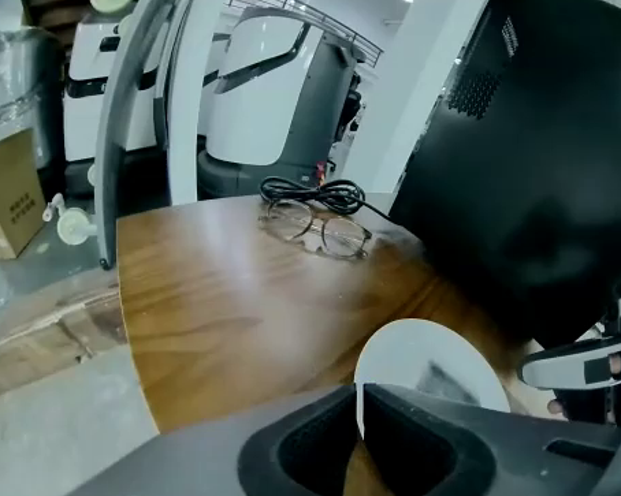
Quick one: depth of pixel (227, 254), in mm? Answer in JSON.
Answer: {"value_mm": 209}
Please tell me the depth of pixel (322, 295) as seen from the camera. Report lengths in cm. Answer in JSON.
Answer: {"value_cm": 19.1}
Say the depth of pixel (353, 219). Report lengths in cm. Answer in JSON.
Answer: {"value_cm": 34.8}
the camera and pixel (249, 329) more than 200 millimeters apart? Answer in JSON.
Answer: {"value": false}
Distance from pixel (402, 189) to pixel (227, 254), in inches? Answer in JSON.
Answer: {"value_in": 11.0}
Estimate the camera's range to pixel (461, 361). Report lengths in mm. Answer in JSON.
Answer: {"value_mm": 115}
